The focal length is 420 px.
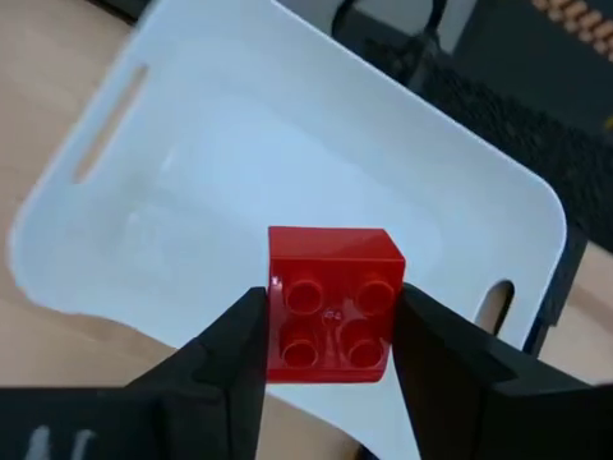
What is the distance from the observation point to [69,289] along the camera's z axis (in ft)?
0.656

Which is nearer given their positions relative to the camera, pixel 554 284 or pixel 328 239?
pixel 328 239

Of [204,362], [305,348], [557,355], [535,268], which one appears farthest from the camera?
[557,355]

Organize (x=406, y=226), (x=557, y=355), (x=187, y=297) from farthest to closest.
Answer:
(x=557, y=355)
(x=406, y=226)
(x=187, y=297)

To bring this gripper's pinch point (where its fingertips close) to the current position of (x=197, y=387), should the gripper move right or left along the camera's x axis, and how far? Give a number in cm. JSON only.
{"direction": "left", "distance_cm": 1.9}

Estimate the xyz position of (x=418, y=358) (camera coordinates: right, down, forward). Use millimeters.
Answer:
(22, 25, 82)

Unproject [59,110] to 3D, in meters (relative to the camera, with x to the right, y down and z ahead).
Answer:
(-0.127, -0.061, 0.203)

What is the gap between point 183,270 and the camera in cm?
21.2

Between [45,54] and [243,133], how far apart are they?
109 millimetres

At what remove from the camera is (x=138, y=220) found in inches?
8.17

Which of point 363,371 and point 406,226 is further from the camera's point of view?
point 406,226

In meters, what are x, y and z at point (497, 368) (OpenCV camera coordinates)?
(0.029, 0.021, 0.064)

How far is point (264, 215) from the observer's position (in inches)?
8.84

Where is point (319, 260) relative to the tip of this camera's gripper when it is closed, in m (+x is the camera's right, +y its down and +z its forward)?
(-0.001, -0.012, -0.015)

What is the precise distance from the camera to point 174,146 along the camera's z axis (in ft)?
0.703

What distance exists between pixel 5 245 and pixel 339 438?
20.5 centimetres

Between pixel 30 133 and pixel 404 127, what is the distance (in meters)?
0.183

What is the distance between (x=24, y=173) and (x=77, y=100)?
4.6 centimetres

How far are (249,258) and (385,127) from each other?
0.314 feet

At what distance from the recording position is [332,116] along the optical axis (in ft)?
0.737

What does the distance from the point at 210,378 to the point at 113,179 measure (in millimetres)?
176

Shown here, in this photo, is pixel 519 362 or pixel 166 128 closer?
pixel 519 362

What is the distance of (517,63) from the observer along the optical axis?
0.859 metres

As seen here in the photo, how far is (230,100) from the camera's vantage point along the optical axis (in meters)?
0.222

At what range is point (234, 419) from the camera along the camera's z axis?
0.214 ft

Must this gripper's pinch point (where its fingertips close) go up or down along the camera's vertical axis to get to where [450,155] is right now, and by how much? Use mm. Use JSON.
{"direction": "up", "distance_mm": 52}

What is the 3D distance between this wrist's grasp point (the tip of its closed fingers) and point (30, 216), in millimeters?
98
